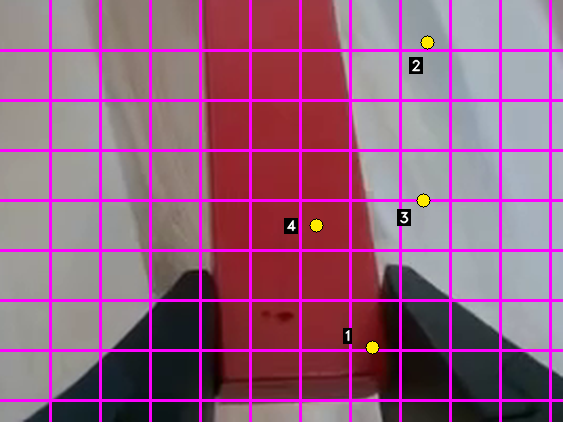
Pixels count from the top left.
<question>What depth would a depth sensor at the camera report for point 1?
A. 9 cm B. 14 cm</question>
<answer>A.</answer>
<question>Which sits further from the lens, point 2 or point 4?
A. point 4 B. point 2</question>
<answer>B.</answer>
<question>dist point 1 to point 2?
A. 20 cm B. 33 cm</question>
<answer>A.</answer>
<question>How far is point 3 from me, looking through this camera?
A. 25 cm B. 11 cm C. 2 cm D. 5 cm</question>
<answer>A.</answer>
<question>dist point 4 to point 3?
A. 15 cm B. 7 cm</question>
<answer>A.</answer>
